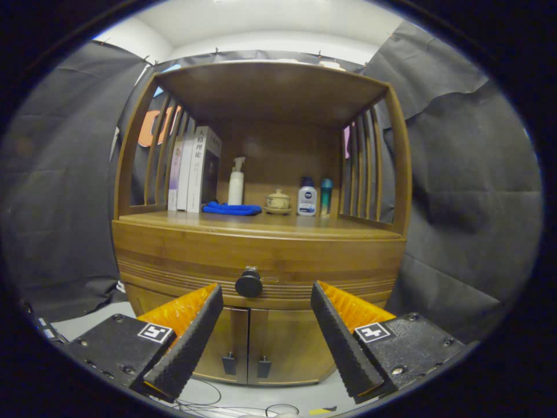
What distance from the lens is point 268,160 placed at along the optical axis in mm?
677

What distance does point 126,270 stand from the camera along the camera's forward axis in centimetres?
25.5

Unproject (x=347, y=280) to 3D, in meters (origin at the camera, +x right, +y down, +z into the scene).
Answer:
(0.114, 0.134, 0.271)

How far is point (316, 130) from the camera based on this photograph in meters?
0.65

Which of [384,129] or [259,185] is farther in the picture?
[384,129]

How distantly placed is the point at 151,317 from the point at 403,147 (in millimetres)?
429

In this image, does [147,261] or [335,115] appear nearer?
[147,261]

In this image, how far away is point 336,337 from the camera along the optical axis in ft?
0.24

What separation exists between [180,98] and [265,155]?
39.3 centimetres

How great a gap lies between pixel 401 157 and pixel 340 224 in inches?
8.86

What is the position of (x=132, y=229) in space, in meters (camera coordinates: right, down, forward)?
(-0.259, 0.041, 0.255)

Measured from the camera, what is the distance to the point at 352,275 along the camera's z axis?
0.27m

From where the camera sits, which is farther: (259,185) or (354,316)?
(259,185)

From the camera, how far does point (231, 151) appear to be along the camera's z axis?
663 millimetres

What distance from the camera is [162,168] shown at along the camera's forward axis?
0.44m

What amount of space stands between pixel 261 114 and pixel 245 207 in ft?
1.19

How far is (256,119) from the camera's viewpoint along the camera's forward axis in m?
0.59

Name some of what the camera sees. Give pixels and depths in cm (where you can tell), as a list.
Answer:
- countertop (299, 226)
- small lidded ceramic pot (278, 201): 58.8 cm
- white pump bottle (237, 183): 60.7 cm
- blue cloth (232, 208): 50.8 cm
